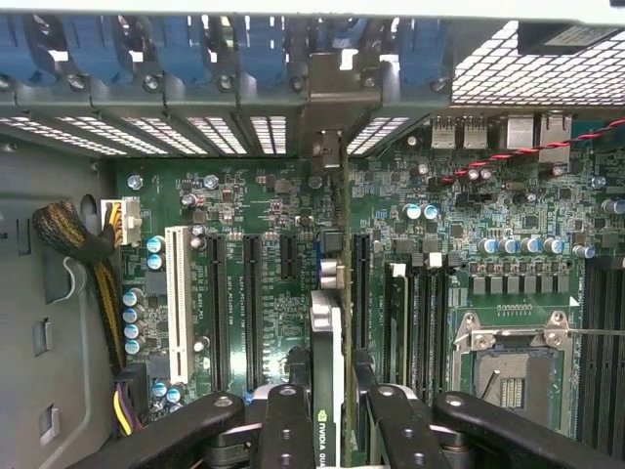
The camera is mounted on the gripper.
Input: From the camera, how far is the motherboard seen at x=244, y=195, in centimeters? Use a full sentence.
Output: From the lens, the motherboard seen at x=244, y=195 is about 21.9 cm away.
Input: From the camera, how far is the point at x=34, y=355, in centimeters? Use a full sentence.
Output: From the lens, the point at x=34, y=355 is about 15.5 cm away.
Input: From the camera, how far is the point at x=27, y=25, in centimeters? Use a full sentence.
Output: From the lens, the point at x=27, y=25 is about 9.1 cm away.
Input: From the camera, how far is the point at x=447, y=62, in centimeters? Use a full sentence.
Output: From the lens, the point at x=447, y=62 is about 11.0 cm away.
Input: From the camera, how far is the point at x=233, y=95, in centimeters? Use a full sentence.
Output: From the lens, the point at x=233, y=95 is about 10.9 cm away.
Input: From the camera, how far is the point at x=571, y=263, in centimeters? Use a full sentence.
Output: From the lens, the point at x=571, y=263 is about 23.2 cm away.
